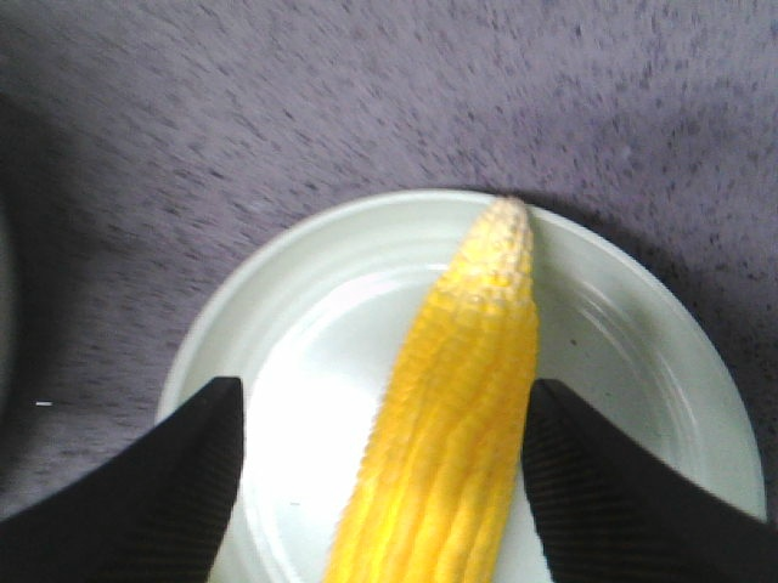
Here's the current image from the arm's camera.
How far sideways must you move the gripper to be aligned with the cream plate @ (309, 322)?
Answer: It comes to 3.0 centimetres to the left.
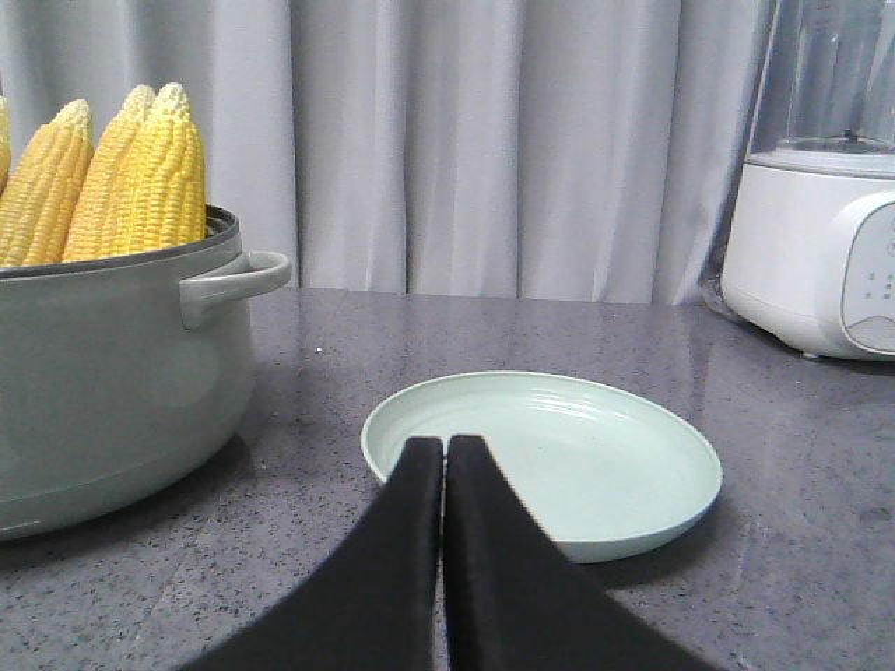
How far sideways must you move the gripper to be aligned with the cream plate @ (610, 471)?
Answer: It comes to 9.8 centimetres to the right.
